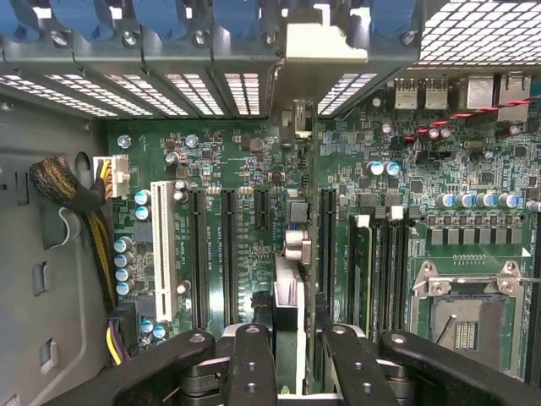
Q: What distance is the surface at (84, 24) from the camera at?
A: 8.6 centimeters
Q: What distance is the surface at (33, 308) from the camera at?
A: 14.8 centimeters
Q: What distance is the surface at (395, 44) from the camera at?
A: 9.8 centimeters
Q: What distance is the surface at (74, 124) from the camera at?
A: 18.0 centimeters
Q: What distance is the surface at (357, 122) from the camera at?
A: 20.7 centimeters
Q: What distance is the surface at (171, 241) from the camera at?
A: 20.3 centimeters
